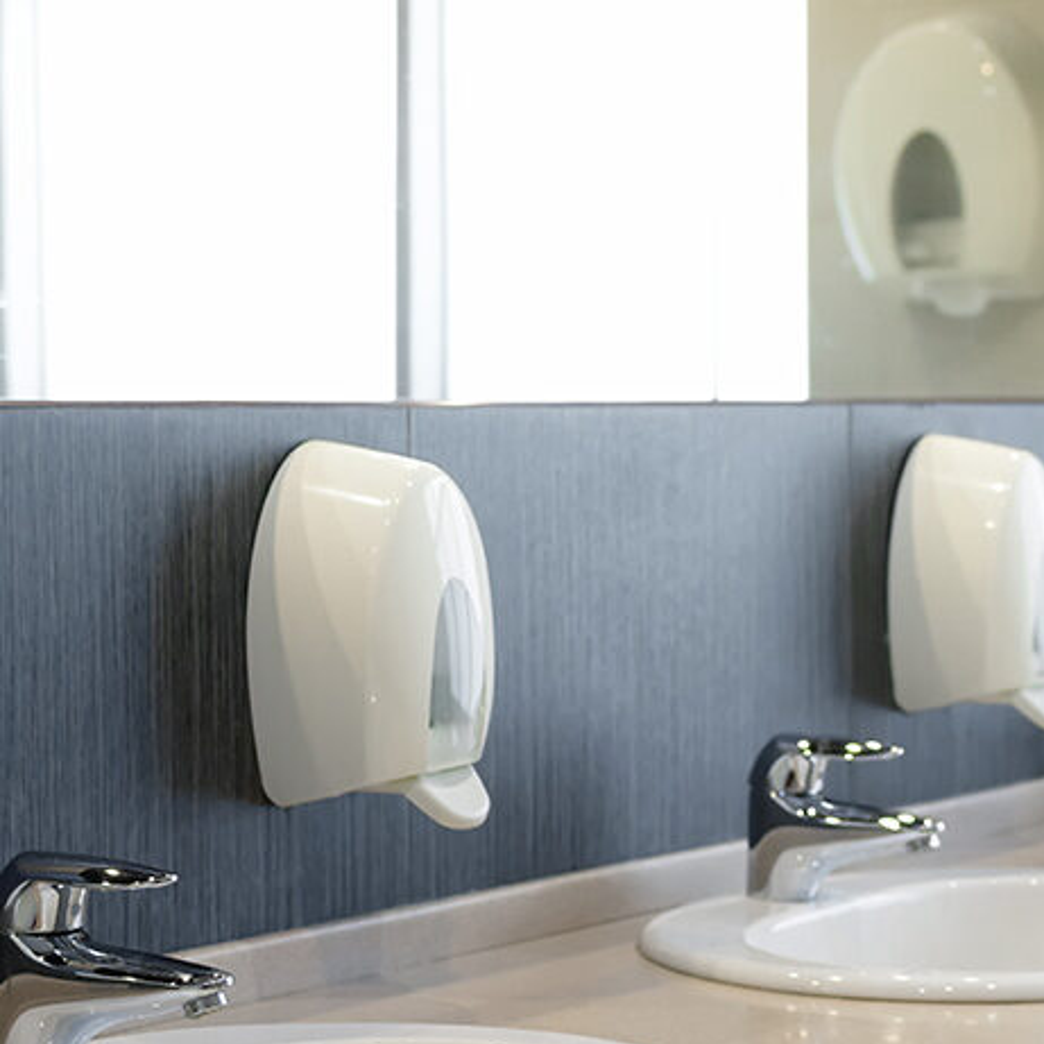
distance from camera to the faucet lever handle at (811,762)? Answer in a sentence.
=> The camera depth at the faucet lever handle at (811,762) is 2.66 meters.
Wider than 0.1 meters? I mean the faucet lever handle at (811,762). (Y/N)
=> N
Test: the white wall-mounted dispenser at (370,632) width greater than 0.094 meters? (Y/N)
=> Y
